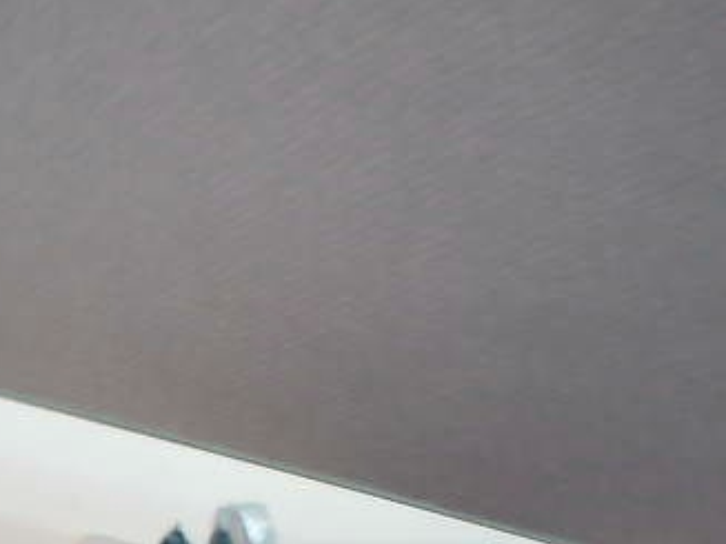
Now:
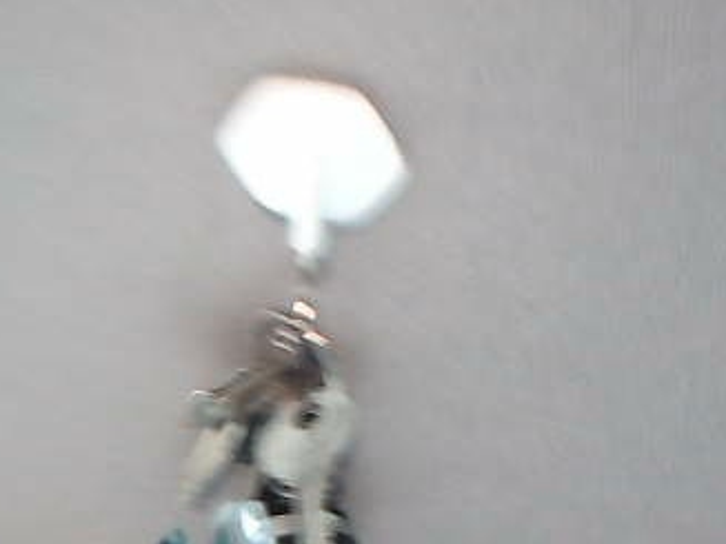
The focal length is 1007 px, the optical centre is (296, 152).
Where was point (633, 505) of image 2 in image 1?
[630, 101]
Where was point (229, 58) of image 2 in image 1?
out of view
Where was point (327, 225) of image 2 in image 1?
out of view
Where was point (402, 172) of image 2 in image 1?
out of view
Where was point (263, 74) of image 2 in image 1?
out of view
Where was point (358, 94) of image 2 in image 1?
out of view
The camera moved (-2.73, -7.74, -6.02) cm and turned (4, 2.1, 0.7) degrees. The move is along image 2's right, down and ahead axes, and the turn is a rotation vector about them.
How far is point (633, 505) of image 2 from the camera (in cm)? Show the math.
Same point in image 1: (630, 101)
Lens distortion: small
With the camera's turn undone = (630, 101) rotated by (-4, -2.1, -0.7) degrees = (589, 168)
Shift in y = 168 - 505 = -337 px
Pixels from centre = 168 - 152 = 16 px
Depth = (focal length * move down - pixels from centre * move ahead) / shift = (1007 * (-7.74) - 16 * (-6.02)) / (-337) = (-7794.18 - (-96.32)) / (-337) = -7697.86 / (-337) = 22.8 cm
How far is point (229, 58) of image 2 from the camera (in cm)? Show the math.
Same point in image 1: out of view, so can't triangulate
Depth ~ 16.6 cm
